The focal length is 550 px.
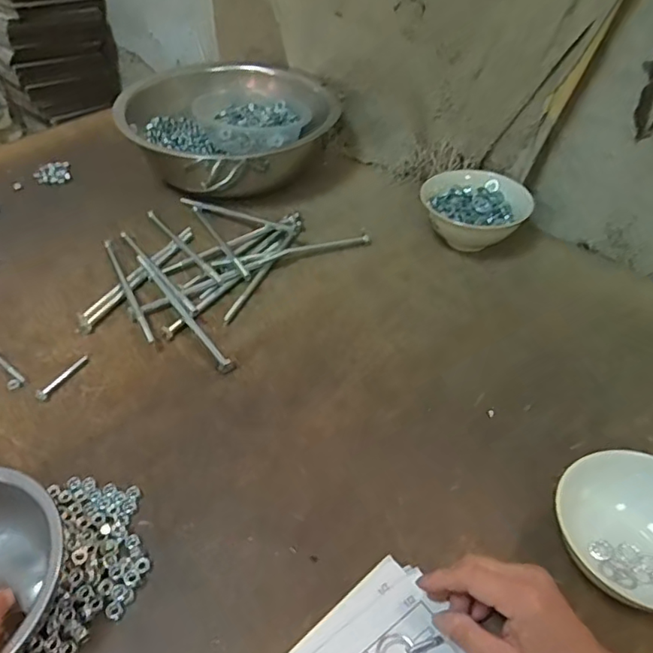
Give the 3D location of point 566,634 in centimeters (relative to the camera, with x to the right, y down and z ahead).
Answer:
(16.0, 20.7, 36.5)

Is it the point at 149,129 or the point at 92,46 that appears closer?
the point at 149,129

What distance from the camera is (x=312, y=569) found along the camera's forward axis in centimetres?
45.8

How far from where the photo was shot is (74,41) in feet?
4.878

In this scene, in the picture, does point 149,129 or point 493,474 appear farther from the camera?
point 149,129

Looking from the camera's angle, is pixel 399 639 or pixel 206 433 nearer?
pixel 399 639

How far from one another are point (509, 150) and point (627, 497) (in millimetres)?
501

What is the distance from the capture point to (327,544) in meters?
0.477

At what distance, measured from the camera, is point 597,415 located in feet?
1.964

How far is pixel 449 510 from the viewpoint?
19.73 inches

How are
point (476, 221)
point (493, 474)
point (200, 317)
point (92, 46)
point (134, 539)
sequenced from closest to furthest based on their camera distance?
point (134, 539) < point (493, 474) < point (200, 317) < point (476, 221) < point (92, 46)

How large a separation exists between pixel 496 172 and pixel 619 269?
21.3 cm

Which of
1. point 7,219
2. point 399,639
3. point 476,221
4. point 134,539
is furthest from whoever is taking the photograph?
point 7,219

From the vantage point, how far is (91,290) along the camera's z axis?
28.38 inches

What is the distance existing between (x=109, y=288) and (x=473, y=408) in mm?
486

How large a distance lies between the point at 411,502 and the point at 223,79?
0.787 meters

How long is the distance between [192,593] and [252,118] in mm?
766

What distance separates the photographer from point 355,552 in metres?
0.472

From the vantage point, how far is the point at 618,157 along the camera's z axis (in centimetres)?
72.2

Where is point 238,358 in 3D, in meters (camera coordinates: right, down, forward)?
(-0.102, 0.038, 0.632)

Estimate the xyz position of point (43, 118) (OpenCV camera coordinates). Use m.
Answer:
(-0.785, -0.574, 1.532)

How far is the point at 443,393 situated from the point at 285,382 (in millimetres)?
173

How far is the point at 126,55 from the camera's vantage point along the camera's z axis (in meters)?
1.551
